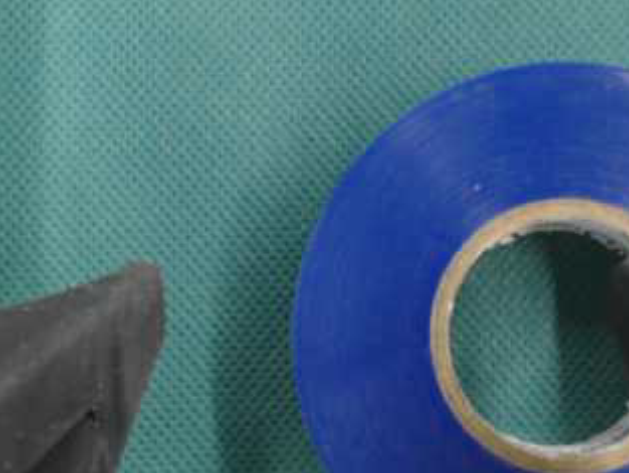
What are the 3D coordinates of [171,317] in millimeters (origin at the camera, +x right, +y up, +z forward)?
(-21, -12, 192)

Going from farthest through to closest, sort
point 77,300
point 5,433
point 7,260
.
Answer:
point 7,260, point 77,300, point 5,433

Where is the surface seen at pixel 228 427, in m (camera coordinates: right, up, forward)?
(-0.013, -0.028, 0.190)

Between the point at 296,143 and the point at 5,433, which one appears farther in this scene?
the point at 296,143

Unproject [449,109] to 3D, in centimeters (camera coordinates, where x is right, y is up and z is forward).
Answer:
(1.9, 1.7, 17.6)

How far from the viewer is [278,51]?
0.20 meters

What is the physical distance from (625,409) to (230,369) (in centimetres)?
5.9

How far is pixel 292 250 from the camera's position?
0.19 metres

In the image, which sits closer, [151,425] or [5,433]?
[5,433]

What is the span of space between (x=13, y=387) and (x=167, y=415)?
0.243ft

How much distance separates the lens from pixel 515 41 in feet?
0.64

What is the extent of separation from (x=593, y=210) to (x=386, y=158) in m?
0.03

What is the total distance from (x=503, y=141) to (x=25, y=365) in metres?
0.08

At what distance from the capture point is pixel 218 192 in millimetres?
194

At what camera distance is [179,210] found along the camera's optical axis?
19.4cm

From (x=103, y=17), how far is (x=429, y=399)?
0.08 m

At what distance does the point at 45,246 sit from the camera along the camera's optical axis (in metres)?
0.19

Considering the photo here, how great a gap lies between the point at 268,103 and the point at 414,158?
3.0 centimetres

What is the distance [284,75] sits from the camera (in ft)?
0.64

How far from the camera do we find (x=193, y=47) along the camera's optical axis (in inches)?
7.73

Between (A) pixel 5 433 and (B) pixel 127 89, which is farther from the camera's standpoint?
(B) pixel 127 89

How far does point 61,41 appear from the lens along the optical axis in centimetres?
19.7

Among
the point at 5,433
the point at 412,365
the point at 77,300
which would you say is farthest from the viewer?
the point at 412,365
